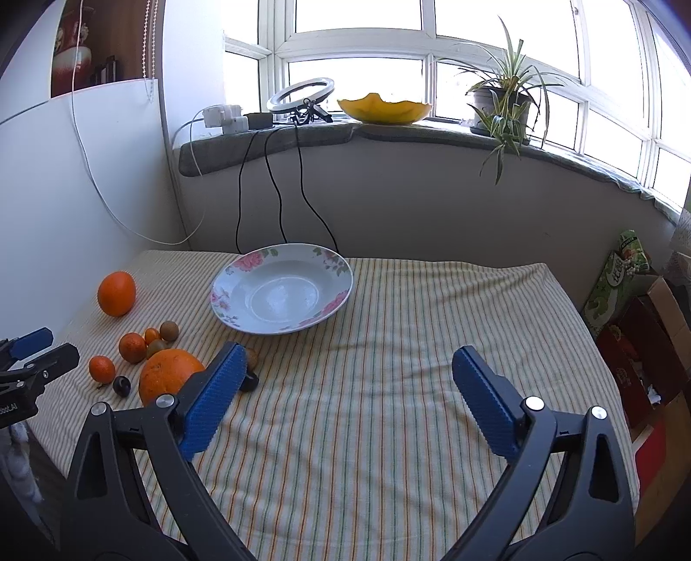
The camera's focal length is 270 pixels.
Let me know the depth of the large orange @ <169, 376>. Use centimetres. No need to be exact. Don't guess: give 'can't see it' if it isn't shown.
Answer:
about 17 cm
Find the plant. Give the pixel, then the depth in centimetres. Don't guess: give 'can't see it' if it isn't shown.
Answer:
<503, 102>, 32 cm
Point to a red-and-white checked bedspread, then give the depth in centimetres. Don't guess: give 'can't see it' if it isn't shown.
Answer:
can't see it
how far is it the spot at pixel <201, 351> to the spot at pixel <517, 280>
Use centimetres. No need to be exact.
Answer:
about 43 cm
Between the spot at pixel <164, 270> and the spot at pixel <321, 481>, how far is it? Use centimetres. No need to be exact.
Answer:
about 43 cm
